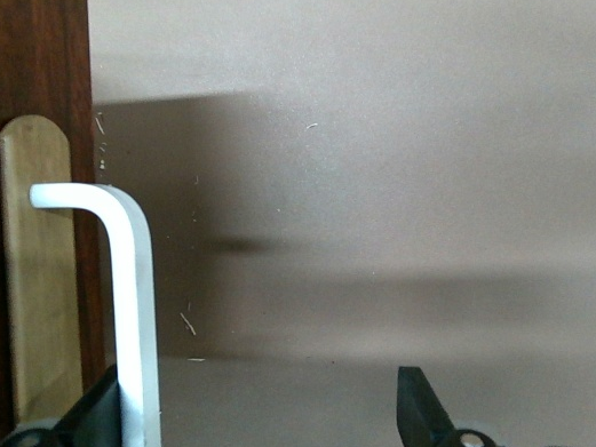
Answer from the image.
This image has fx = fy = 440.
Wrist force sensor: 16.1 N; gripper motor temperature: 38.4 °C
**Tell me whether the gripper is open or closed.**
The gripper is open.

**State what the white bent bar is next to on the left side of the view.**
The white bent bar is next to a light wooden piece with a rounded top.

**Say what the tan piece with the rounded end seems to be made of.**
It seems to be made of light-coloured wood.

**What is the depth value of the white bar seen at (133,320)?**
0.133 m

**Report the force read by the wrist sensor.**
The wrist force sensor reads 16.1 N.

